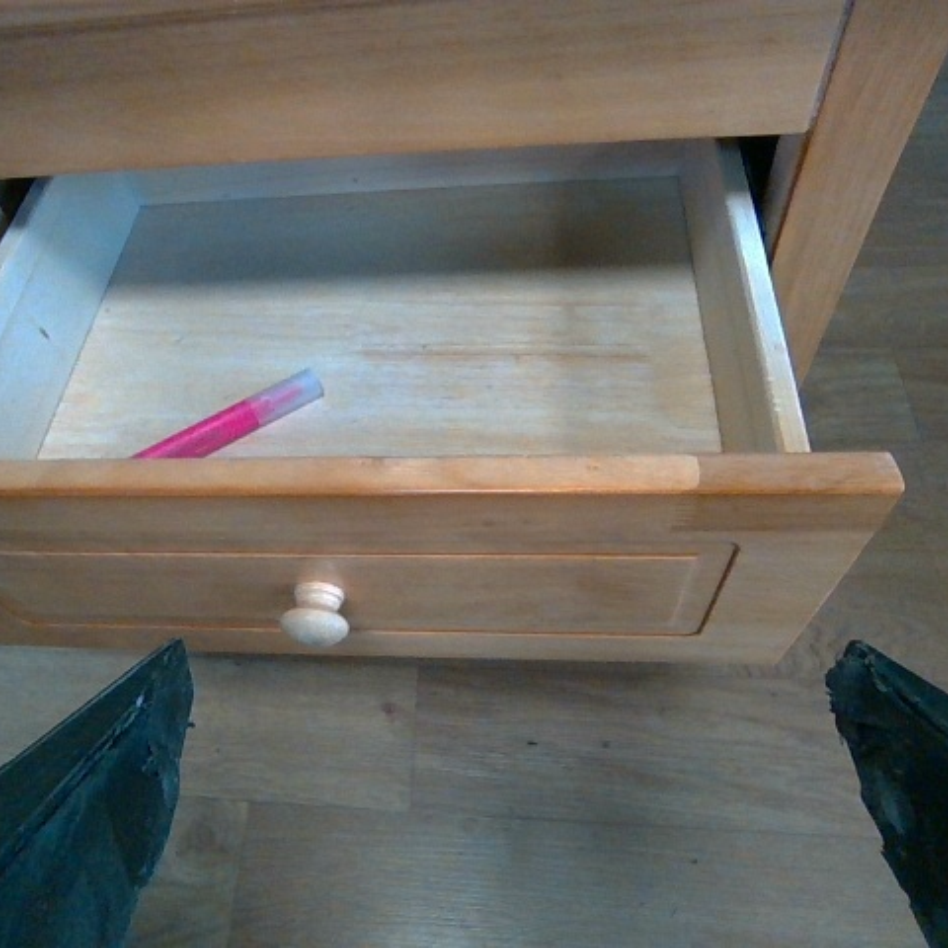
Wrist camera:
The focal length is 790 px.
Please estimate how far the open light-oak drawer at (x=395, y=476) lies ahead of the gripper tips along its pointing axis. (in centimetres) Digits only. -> 13.0
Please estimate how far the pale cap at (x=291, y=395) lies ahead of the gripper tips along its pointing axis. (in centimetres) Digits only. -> 29.2
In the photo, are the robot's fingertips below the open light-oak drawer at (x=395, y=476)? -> yes
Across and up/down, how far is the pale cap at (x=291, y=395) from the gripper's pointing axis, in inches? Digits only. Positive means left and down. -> [3.2, 3.6]
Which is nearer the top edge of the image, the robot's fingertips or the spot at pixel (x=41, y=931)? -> the robot's fingertips
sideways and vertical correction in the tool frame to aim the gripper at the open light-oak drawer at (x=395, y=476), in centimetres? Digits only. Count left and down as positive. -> [2.0, 4.7]
